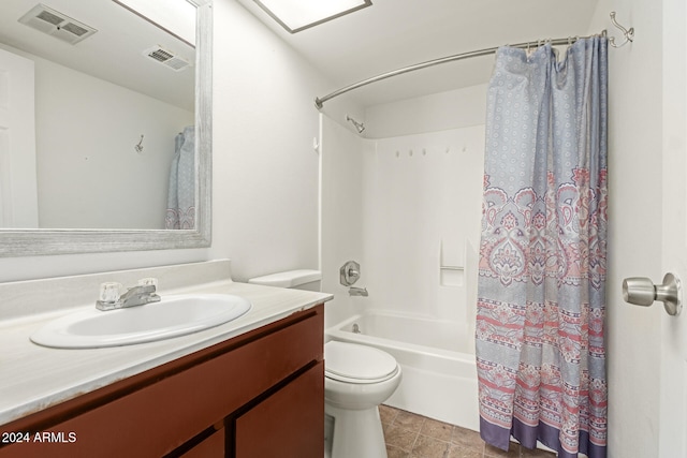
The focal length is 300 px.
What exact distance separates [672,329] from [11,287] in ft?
4.66

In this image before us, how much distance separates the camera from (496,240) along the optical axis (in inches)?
53.7

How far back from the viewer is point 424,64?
1.59m

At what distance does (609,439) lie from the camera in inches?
48.2

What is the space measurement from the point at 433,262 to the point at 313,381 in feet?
5.57

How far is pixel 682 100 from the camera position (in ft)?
1.47

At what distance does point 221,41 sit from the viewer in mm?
1376

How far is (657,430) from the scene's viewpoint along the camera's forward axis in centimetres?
79

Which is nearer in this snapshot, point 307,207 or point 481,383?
point 481,383

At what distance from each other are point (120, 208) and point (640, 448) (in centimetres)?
184

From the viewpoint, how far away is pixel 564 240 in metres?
1.27

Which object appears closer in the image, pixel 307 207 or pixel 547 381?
pixel 547 381

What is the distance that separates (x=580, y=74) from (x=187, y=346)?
1.79 m

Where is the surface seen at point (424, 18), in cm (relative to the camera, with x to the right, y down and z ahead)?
(43, -111, 157)

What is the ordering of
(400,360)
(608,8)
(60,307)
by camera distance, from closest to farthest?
(60,307)
(608,8)
(400,360)

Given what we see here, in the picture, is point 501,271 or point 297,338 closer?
point 297,338

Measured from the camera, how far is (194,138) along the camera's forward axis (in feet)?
4.16

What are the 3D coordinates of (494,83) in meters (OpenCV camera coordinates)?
(0.72, -0.69, 1.41)

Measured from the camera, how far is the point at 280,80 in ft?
5.72

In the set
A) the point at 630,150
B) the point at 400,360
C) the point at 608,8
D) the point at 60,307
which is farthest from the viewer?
the point at 400,360

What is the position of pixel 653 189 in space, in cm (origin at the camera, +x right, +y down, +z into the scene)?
(89, -11, 85)

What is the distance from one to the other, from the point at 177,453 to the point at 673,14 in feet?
3.95

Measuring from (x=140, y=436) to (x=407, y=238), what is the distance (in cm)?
226
